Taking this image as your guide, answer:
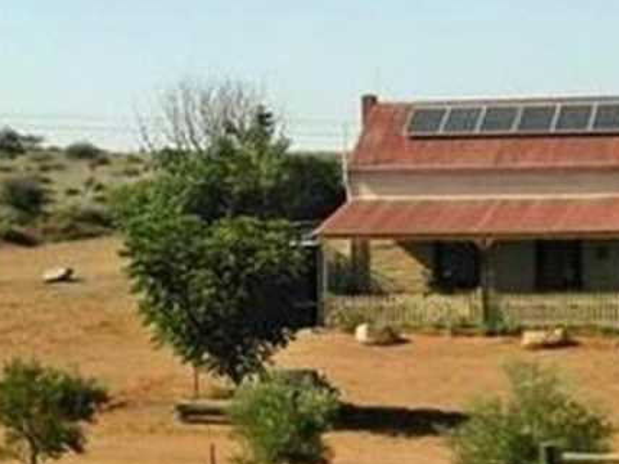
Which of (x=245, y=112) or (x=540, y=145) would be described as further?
(x=245, y=112)

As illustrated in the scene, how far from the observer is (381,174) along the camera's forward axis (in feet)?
149

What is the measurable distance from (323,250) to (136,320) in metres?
5.29

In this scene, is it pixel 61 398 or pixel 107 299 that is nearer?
pixel 61 398

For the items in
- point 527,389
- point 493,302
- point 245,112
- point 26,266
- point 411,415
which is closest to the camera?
point 527,389

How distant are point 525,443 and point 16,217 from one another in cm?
5266

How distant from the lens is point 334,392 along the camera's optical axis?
1202 inches

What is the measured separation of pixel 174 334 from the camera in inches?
1232

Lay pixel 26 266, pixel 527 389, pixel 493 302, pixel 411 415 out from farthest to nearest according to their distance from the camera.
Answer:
pixel 26 266
pixel 493 302
pixel 411 415
pixel 527 389

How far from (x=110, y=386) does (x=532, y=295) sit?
11.9 metres

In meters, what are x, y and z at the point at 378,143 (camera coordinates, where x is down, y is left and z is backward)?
(-2.39, -1.86, -46.41)

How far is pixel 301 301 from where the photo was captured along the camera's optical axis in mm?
33356

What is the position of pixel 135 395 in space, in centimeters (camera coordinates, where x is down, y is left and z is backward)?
(324, 346, -3455)

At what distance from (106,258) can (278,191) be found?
9.91m

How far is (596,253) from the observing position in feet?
143

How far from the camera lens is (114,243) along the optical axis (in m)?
68.9

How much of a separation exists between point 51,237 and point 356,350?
1288 inches

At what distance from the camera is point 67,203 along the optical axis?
79496 millimetres

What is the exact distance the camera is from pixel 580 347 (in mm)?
39941

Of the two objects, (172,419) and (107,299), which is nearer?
(172,419)

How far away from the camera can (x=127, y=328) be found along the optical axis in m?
44.2

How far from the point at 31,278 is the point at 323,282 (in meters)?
16.5

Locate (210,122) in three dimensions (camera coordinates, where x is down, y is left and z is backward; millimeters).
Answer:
(-4823, 4339, -75539)
